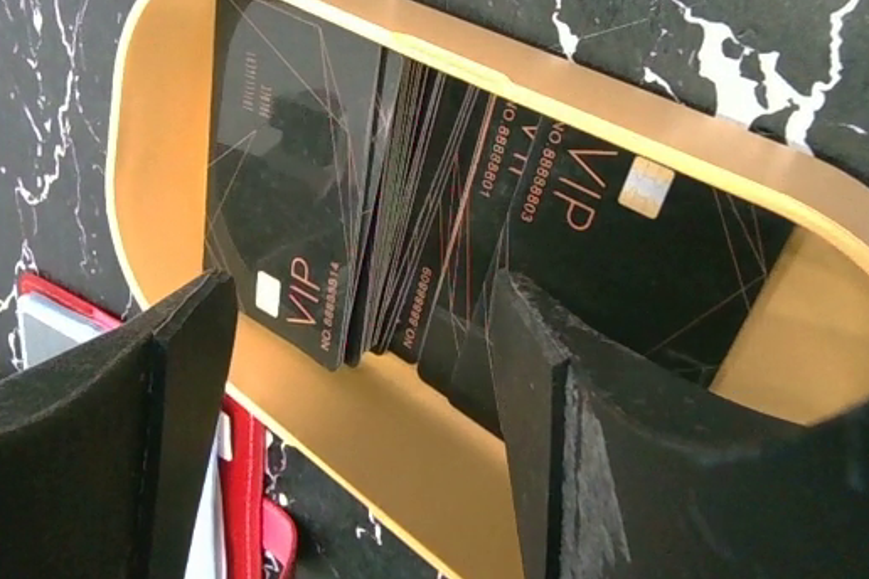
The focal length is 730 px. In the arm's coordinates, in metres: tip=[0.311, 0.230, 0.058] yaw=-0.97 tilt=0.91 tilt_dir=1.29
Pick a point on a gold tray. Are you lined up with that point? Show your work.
Gold tray: at (849, 334)
Spot straight below the gripper: (457, 246)
Gap right in the picture ≈ 0.083 m
Gap up in the picture ≈ -0.002 m
Picture right, in the arm's axes = (cos(yaw), sin(yaw)) = (cos(-0.97), sin(-0.97)) = (0.565, -0.825)
Picture up, in the arm's axes = (-sin(yaw), cos(yaw)) = (0.825, 0.565)
Move = gap right * picture right + gap up * picture up = 0.083 * (0.565, -0.825) + (-0.002) * (0.825, 0.565) = (0.045, -0.070) m
Target = tip + move = (0.311, 0.230) + (0.045, -0.070) = (0.356, 0.160) m
Length of the move = sqrt(0.045^2 + (-0.070)^2) = 0.083 m
Lined up (within 0.02 m)? 0.083 >= 0.02, so no
